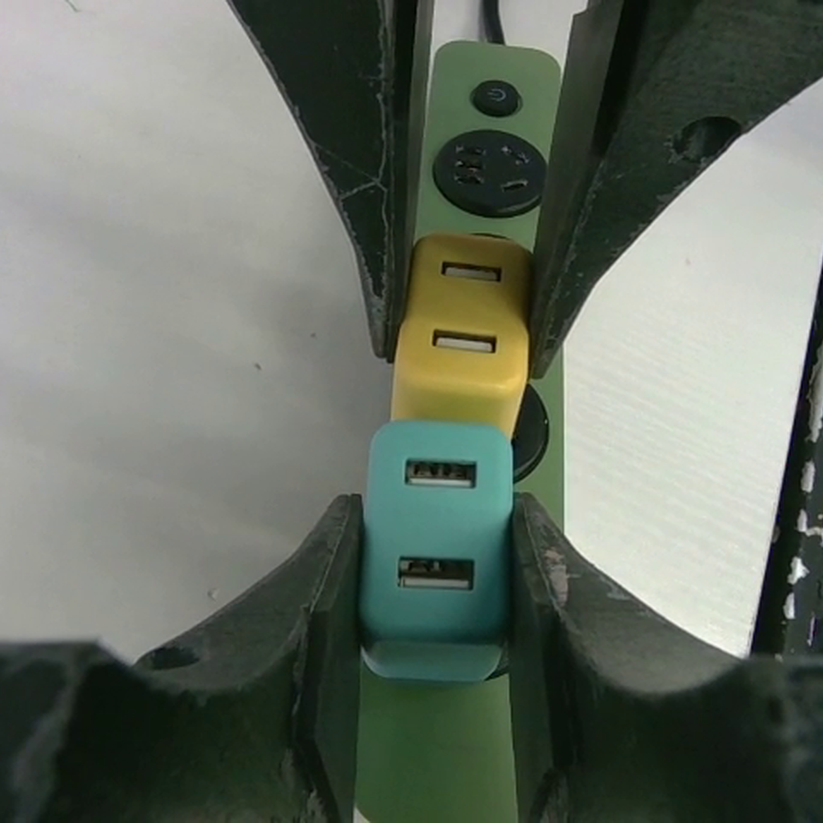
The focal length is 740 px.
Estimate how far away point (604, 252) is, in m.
0.121
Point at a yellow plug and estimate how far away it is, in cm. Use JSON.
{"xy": [460, 367], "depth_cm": 13.9}
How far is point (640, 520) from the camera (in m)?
0.233
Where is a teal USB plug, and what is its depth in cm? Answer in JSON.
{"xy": [439, 470], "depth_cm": 13.1}
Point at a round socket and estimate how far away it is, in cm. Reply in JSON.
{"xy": [489, 170], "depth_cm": 23.6}
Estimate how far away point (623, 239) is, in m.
0.117
